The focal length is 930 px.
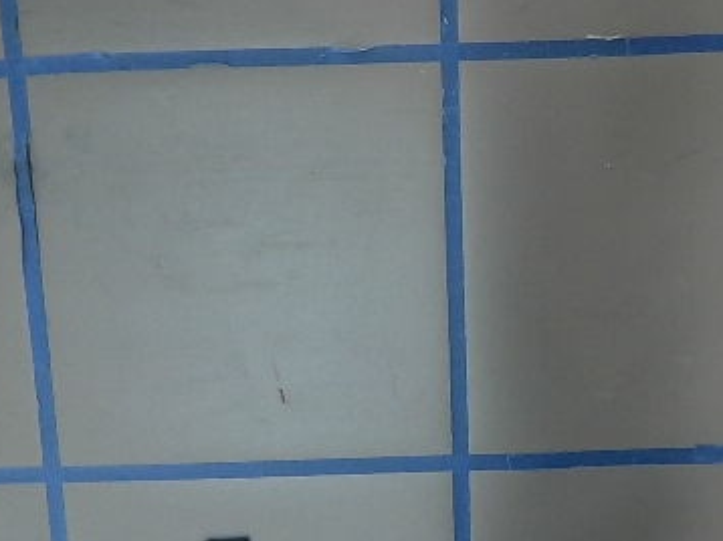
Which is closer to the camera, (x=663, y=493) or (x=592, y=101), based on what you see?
(x=592, y=101)

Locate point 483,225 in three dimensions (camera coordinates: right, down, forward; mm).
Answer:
(69, -26, 523)

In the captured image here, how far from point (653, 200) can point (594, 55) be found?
88 millimetres

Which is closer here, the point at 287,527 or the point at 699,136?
the point at 699,136

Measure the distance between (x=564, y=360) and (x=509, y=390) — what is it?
36 mm

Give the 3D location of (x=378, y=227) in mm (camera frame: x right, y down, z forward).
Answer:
(10, -25, 530)

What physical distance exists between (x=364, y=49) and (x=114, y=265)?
0.19 meters

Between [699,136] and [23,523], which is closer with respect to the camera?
[699,136]

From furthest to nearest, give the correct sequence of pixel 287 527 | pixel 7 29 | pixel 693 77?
pixel 287 527 → pixel 7 29 → pixel 693 77

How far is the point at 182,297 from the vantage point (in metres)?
0.55

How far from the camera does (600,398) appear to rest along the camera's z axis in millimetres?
536

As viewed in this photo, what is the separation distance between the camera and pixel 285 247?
0.54 meters

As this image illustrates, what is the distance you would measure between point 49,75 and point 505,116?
0.832 ft

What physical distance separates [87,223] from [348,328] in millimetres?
159

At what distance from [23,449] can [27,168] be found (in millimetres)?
166

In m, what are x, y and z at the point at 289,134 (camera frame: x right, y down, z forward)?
(-0.040, -0.076, 0.525)

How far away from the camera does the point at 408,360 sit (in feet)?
1.78

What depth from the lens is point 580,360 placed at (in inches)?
20.97

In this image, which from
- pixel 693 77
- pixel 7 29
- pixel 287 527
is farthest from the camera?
pixel 287 527

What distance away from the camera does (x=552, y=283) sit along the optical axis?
1.725 feet

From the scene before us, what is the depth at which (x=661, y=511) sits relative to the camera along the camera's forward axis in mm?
545

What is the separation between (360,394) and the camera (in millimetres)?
551

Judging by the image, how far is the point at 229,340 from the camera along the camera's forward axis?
55.3 centimetres
